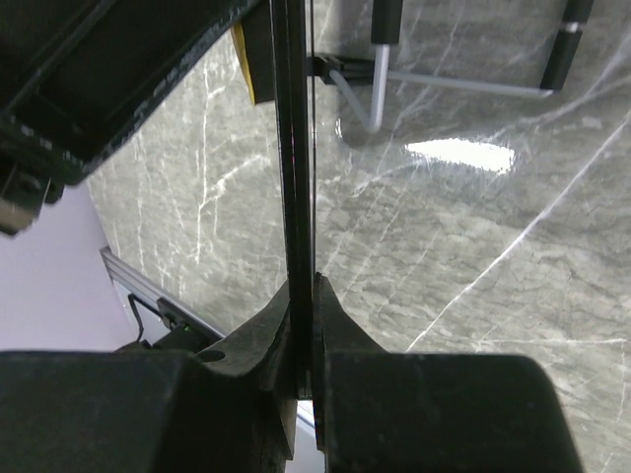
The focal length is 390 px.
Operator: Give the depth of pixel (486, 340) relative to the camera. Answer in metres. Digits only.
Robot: 0.295
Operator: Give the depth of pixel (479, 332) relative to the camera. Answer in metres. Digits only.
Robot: 0.296
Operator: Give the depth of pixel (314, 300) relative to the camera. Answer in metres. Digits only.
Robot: 0.111
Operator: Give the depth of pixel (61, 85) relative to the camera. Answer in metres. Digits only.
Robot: 0.098
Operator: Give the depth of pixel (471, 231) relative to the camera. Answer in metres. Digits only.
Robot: 0.263
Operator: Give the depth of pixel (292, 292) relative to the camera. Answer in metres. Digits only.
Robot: 0.104
